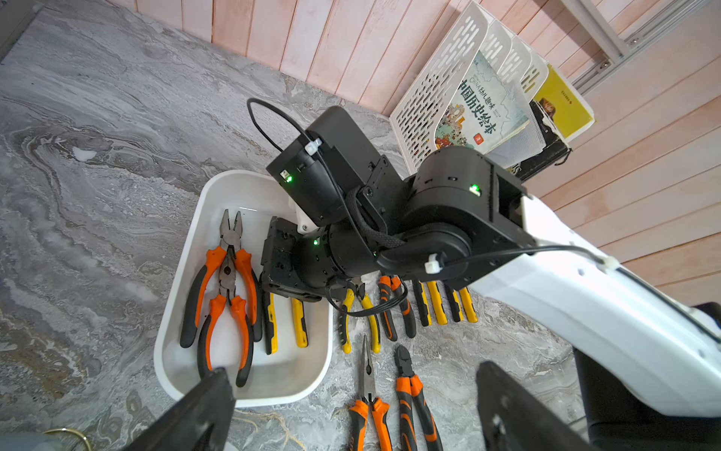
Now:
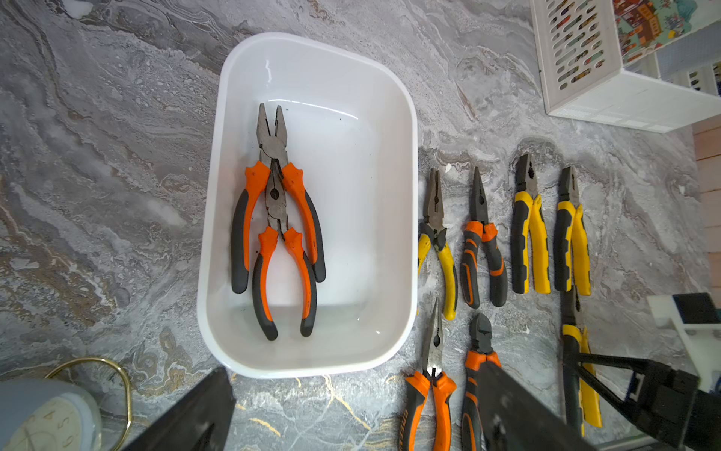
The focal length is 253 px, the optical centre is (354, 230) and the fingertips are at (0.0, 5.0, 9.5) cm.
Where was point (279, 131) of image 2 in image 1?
[237, 227]
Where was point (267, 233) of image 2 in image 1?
[218, 299]
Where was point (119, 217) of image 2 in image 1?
[99, 298]
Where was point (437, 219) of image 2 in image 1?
[357, 277]
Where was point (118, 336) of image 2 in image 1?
[85, 404]
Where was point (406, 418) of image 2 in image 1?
[354, 444]
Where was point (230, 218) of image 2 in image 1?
[188, 287]
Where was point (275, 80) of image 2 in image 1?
[234, 194]
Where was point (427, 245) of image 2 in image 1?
[352, 296]
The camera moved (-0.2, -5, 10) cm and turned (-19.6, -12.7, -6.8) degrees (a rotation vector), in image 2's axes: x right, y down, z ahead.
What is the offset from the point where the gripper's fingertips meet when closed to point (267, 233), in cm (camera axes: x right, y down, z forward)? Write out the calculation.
Match in image 1: (218, 299)
Lens distortion: small, but non-square pixels can throw off triangulation
Depth by eye ≈ 22.8 cm
Right of the camera = (x - centre x) * depth / focal length = (267 - 354) * 22.8 / 253 = -7.8 cm
Down from the camera = (y - centre y) * depth / focal length = (233 - 230) * 22.8 / 253 = 0.3 cm
Offset = (right, down, depth) - fingertips = (-7.8, 0.3, 22.8) - (0.0, 5.0, 9.5) = (-7.8, -4.7, 13.3) cm
If I closed now, would that point be between the fingertips? no
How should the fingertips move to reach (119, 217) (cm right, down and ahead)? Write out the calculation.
Match in image 1: (99, 298)
Lens distortion: small
Corrected for the turn = (99, 298) rotated by (19.6, 12.7, 6.8) degrees = (194, 184)
Parallax in x = 194 - 119 = 75 px
Pixels from centre = 194 - 354 = -160 px
Depth = (focal length * move right - pixels from centre * move ahead) / parallax = (253 * (-0.2) - (-160) * 10) / 75 = (-50.6 - (-1600)) / 75 = 1549.4 / 75 = 20.7 cm
Right of the camera = (x - centre x) * depth / focal length = (119 - 354) * 20.7 / 253 = -19.2 cm
Down from the camera = (y - centre y) * depth / focal length = (217 - 230) * 20.7 / 253 = -1.1 cm
Offset = (right, down, depth) - fingertips = (-19.2, -1.1, 20.7) - (0.0, 5.0, 9.5) = (-19.2, -6.1, 11.2) cm
If I closed now, would that point be between the fingertips? no
